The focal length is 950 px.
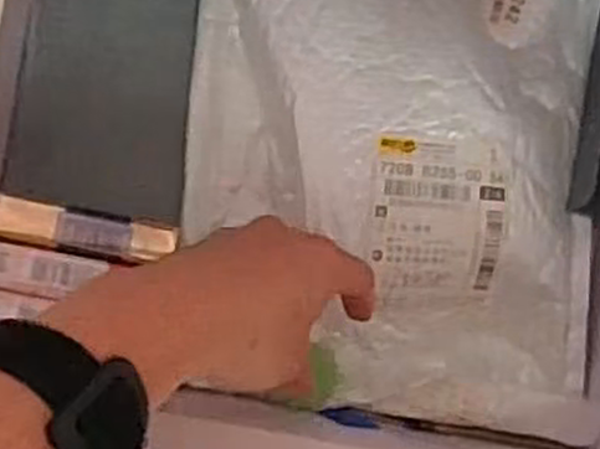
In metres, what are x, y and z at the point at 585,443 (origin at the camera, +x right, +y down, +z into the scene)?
(0.150, 0.115, 0.481)

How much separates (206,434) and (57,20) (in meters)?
0.225

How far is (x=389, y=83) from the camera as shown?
481mm

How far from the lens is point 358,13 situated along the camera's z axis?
19.07 inches

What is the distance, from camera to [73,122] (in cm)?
50.6

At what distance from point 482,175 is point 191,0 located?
7.08 inches

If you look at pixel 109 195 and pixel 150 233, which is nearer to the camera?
pixel 150 233

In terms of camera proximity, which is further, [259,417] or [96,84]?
[96,84]

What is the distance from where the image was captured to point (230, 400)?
0.458 metres

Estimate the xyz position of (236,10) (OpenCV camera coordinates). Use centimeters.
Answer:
(-3.3, -11.3, 51.3)

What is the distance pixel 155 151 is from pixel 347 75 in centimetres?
11.2

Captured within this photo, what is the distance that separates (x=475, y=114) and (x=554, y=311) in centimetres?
11.7

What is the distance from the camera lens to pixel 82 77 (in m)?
0.506

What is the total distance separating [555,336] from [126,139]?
0.255 metres

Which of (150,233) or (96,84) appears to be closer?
(150,233)

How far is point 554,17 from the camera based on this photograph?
0.518 metres

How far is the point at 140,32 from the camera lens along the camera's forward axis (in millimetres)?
510

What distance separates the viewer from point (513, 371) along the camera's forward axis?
51.3cm

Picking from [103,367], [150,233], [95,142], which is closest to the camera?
[103,367]

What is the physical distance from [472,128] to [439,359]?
0.127 meters

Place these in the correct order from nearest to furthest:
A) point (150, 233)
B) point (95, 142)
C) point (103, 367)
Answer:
point (103, 367), point (150, 233), point (95, 142)

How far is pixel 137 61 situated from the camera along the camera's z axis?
0.511 m

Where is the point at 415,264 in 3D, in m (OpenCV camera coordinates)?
(0.060, 0.021, 0.486)
